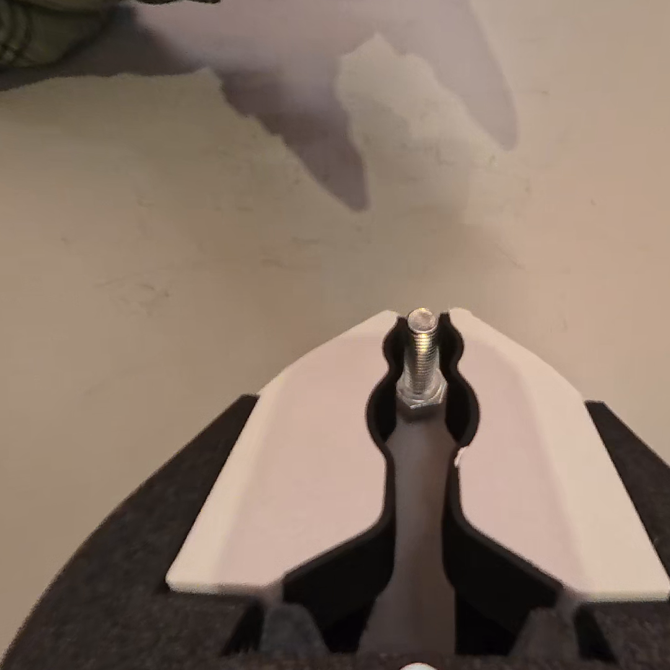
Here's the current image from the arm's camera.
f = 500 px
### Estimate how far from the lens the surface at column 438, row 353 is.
14.1 cm

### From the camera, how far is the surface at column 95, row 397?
19.0 cm

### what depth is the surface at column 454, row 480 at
7.5 cm

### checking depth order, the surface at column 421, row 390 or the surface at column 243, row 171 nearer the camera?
the surface at column 421, row 390

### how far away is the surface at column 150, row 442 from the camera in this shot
17.7 cm

